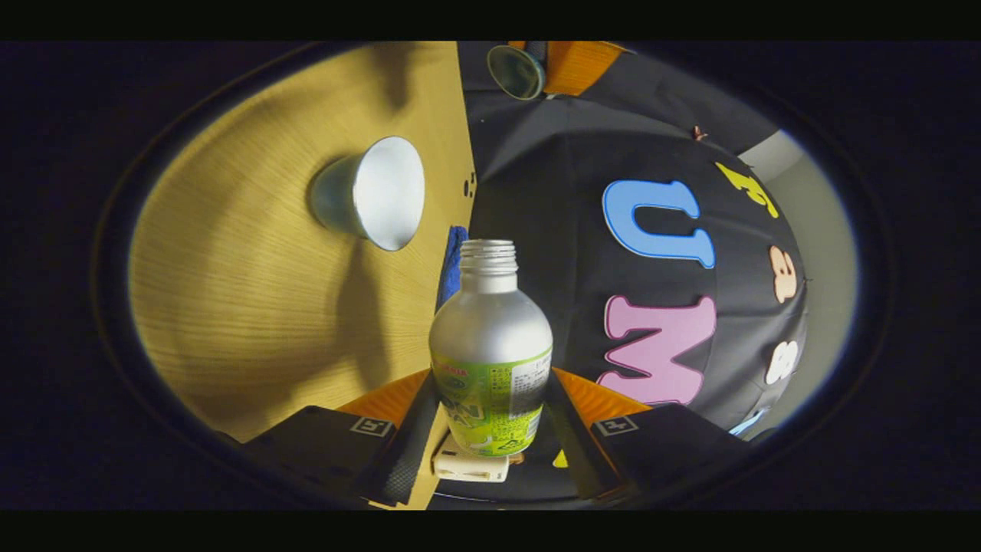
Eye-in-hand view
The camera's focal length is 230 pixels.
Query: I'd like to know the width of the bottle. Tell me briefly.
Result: Around 6.0 centimetres, I'd say.
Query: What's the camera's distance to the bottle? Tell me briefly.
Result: Estimated at 10.1 centimetres.
